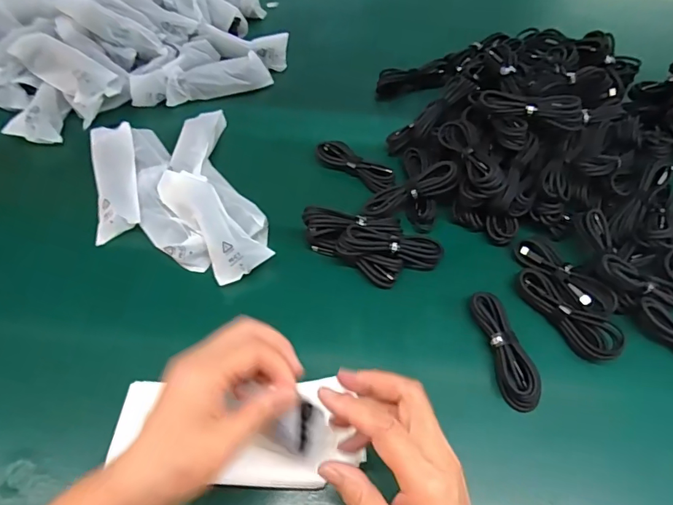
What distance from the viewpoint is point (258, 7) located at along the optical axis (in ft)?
2.380

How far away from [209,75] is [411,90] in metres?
0.289

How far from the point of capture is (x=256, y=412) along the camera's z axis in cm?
27.9

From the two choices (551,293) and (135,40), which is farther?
(135,40)

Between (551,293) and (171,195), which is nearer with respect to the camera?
(551,293)

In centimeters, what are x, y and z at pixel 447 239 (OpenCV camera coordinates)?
(12.6, -1.4, 50.0)

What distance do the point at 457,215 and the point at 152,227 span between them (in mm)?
335

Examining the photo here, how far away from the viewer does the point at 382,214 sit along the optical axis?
49.6 cm

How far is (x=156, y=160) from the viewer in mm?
543

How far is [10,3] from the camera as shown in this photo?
2.135 ft

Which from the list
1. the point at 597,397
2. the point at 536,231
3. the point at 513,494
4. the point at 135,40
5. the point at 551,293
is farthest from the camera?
the point at 135,40

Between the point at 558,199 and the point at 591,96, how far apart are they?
17.1 centimetres

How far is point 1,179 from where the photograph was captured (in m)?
0.562

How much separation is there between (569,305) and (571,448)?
0.131m

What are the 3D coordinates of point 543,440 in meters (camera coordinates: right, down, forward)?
(0.182, 0.165, 0.386)

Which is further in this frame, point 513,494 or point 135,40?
point 135,40

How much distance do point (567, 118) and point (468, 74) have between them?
15.8 centimetres

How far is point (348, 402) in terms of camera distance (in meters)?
0.274

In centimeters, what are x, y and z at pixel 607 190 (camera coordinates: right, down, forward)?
(30.9, -7.1, 49.7)

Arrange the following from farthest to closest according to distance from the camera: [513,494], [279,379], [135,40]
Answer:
1. [135,40]
2. [513,494]
3. [279,379]

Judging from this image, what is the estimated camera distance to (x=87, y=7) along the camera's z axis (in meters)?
0.633

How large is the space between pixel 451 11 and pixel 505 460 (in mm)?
872

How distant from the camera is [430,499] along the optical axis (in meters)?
0.249
